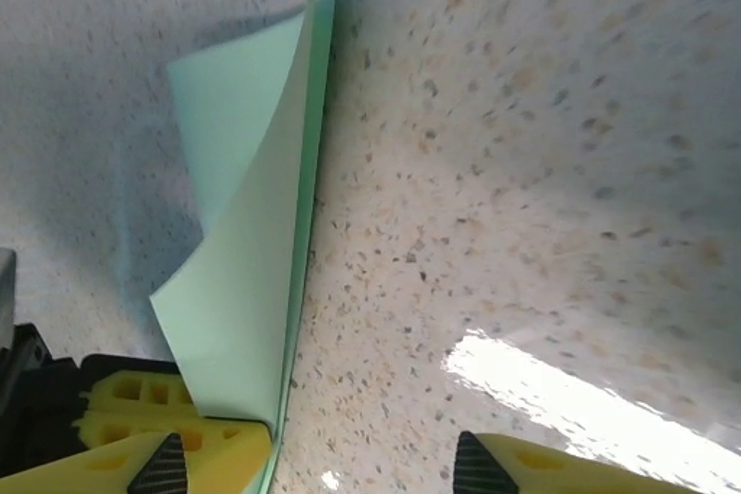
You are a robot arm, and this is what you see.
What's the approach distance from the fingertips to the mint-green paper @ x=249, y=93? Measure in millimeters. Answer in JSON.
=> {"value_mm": 121}
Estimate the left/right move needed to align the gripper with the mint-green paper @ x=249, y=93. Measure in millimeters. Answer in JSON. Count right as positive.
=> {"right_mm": -22}
